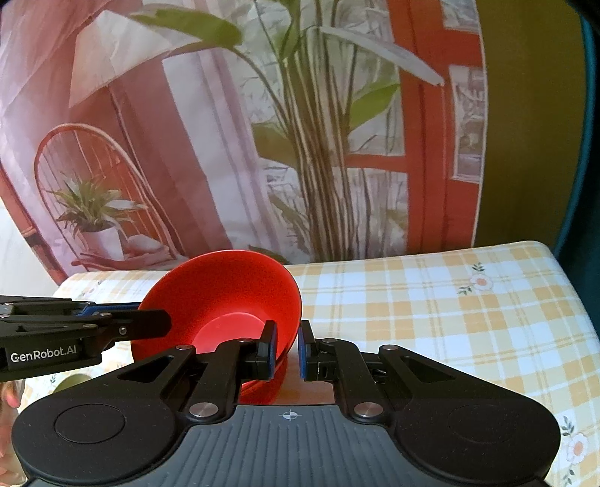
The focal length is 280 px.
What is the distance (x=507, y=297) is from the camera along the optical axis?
0.257 meters

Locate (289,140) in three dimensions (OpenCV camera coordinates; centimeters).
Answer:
(-0.1, -16.0, 34.2)

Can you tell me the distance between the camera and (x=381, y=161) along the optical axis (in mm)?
328

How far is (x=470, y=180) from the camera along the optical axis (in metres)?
0.311

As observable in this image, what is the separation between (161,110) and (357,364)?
0.414 m

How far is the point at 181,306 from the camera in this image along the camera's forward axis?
0.197m

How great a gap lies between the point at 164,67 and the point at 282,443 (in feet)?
1.383

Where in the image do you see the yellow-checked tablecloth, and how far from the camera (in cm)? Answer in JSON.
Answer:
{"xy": [431, 300], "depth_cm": 28.8}

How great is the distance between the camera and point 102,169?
1.381ft

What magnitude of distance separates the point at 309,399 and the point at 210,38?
42.2cm

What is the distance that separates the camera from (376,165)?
333 mm

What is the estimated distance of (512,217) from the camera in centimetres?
32.7

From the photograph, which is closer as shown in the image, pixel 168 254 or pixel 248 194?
pixel 248 194

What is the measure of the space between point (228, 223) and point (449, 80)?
39.5 centimetres

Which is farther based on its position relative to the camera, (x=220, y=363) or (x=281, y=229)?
(x=281, y=229)

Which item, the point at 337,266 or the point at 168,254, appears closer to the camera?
the point at 337,266

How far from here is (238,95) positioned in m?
0.310

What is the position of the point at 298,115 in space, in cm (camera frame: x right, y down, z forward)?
(1.1, -18.1, 31.2)
